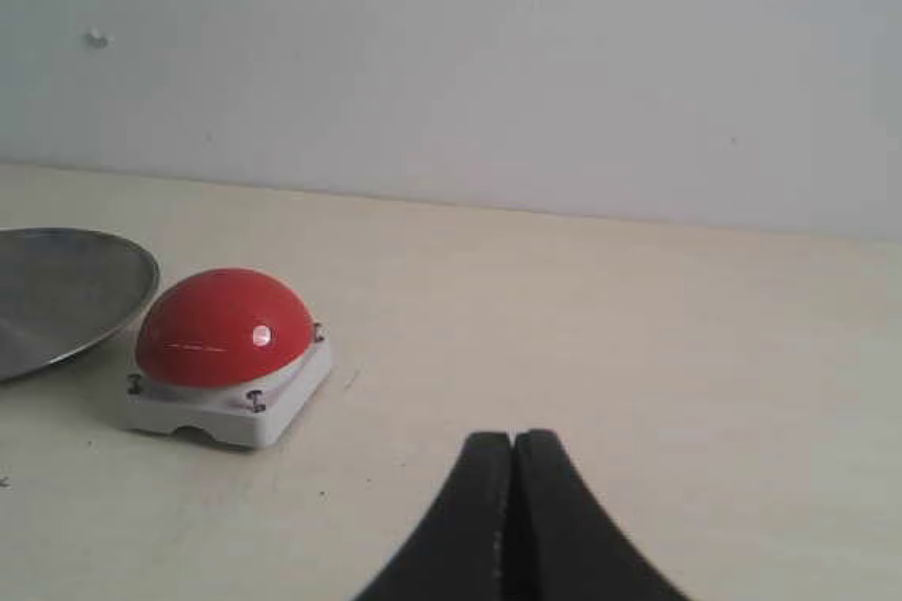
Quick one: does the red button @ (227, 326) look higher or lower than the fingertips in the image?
The red button @ (227, 326) is higher in the image.
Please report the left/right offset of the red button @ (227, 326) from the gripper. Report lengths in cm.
Lining my fingers up with the red button @ (227, 326) takes a sideways move of 13.8 centimeters left.
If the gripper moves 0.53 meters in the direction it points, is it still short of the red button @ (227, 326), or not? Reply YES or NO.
NO
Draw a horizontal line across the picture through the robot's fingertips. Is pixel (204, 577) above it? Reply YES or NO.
NO.
